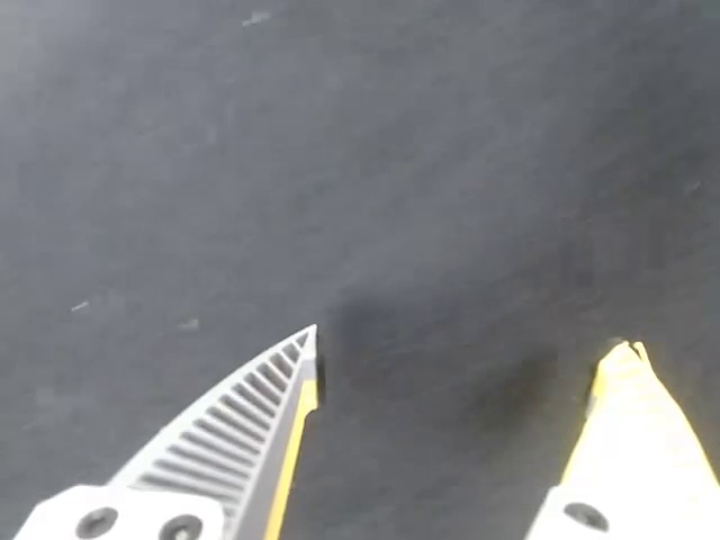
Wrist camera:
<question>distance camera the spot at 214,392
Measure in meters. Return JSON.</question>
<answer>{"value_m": 0.101}</answer>
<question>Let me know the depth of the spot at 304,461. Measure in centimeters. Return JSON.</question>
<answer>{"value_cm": 15.0}</answer>
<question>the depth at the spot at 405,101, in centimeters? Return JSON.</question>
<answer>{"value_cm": 11.4}</answer>
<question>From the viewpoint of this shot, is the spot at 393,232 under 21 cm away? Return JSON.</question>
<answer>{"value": true}</answer>
